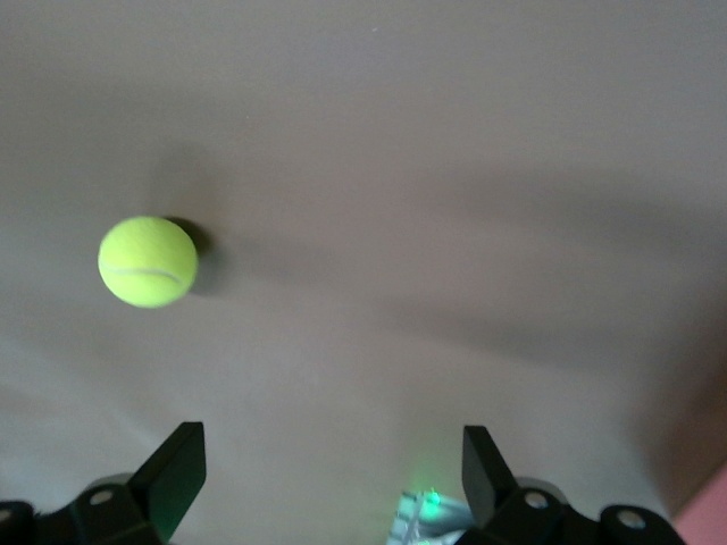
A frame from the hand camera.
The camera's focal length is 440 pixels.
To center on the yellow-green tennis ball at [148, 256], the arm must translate left.
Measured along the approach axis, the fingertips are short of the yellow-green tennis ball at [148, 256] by 9 centimeters.
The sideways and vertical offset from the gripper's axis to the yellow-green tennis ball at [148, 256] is 11 centimeters to the left and 6 centimeters up.
